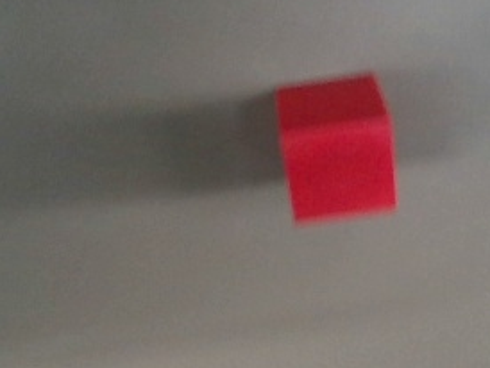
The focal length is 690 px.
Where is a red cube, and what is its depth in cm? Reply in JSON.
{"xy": [338, 143], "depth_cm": 22.1}
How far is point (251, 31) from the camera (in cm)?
23.6
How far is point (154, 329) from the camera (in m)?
0.302
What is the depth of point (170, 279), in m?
0.288
